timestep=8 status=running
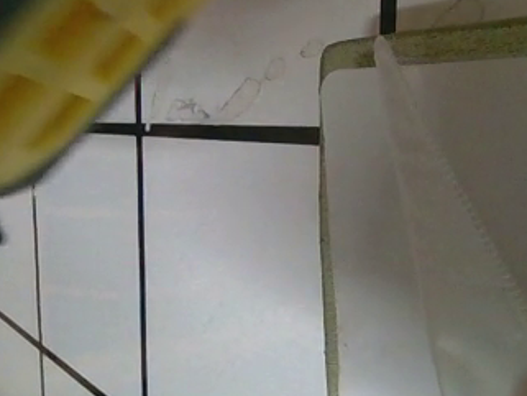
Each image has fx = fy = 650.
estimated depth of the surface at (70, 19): 57 mm
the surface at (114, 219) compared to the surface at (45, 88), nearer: the surface at (45, 88)
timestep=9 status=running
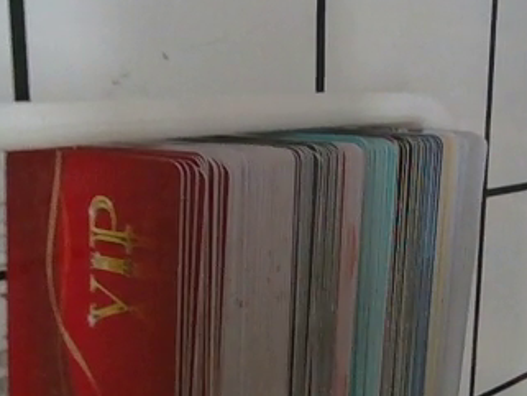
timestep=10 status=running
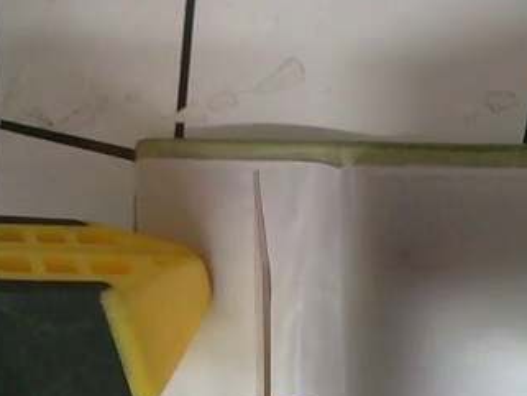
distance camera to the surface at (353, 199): 163 mm
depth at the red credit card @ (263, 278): 180 mm
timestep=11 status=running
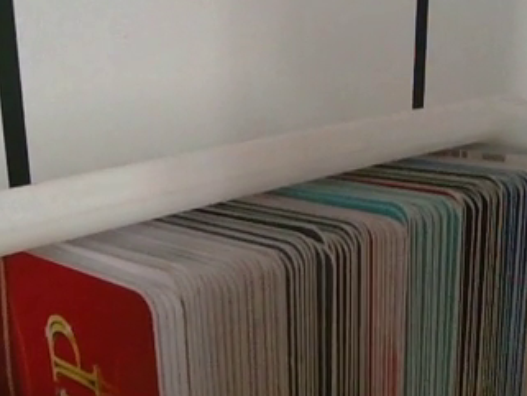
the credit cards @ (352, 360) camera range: 94 mm
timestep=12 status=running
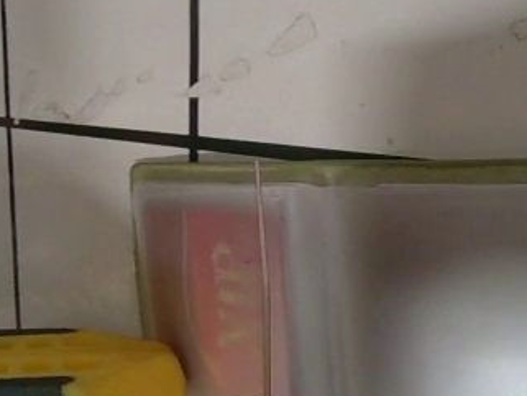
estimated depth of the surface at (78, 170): 226 mm
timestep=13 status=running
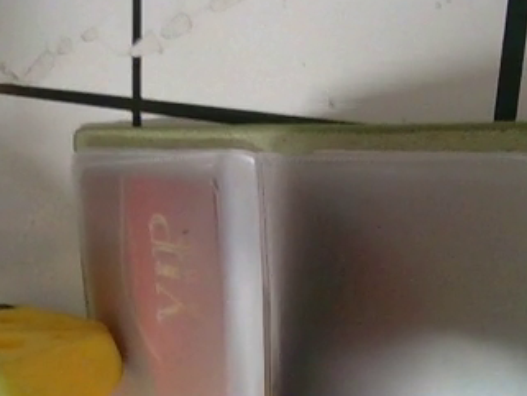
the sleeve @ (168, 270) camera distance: 165 mm
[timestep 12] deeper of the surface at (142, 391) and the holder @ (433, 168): the surface at (142, 391)
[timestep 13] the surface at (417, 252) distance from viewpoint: 118 mm
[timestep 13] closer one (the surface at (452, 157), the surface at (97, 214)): the surface at (452, 157)
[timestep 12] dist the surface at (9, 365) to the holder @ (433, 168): 120 mm
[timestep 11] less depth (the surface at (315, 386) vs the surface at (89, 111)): the surface at (315, 386)
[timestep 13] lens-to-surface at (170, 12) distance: 164 mm
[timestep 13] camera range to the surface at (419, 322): 119 mm
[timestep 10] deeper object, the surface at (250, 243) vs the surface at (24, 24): the surface at (24, 24)
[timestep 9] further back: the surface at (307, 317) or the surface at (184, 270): the surface at (307, 317)
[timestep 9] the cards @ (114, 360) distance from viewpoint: 140 mm
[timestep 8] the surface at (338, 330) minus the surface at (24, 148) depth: 67 mm
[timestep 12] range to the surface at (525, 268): 133 mm
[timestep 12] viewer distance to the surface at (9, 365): 171 mm
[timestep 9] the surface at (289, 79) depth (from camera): 211 mm
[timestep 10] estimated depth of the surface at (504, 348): 145 mm
